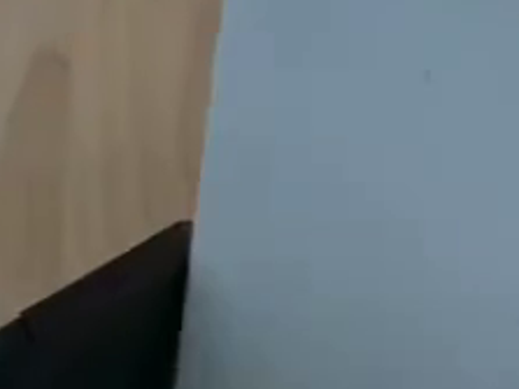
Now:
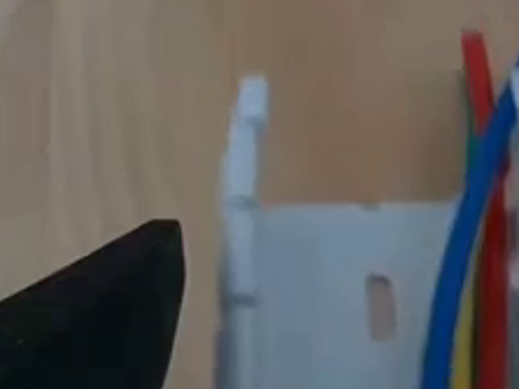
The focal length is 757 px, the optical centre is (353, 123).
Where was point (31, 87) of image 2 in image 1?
[39, 178]
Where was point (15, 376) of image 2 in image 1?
on the gripper
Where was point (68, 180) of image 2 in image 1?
hidden
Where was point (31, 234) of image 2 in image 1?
hidden
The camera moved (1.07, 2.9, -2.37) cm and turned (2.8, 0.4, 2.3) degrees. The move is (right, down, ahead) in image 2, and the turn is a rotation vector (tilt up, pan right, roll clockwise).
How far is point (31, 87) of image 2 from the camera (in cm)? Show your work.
Same point in image 1: (39, 178)
Lens distortion: small
With the camera's turn undone = (39, 178) rotated by (-2.8, -0.4, -2.3) degrees = (34, 228)
Parallax in y = 228 − 87 = 141 px
Pixels from centre = 228 − 123 = 105 px
Depth = (focal length × move down − pixels from centre × move ahead) ÷ parallax = (757 × 2.9 − 105 × (-2.37)) ÷ 141 = (2195.3 − (-248.85)) ÷ 141 = 2444.15 ÷ 141 = 17.3 cm
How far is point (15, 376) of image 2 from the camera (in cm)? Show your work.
Same point in image 1: it moves with the camera, so can't triangulate
Depth ≈ 6.3 cm
